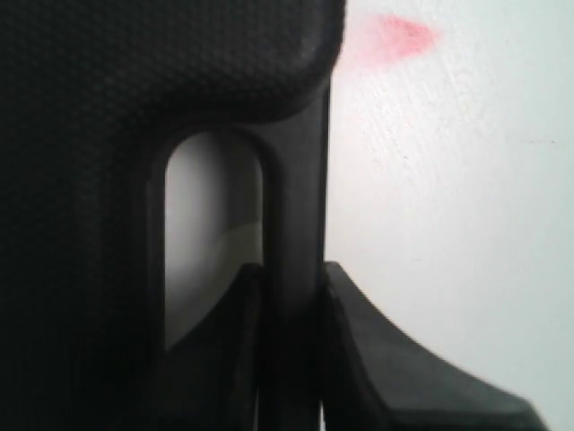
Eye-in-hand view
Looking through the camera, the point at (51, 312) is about 85 mm away.
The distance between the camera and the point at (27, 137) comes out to 78 mm.
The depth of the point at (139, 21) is 75 mm.
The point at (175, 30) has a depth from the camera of 75 mm.
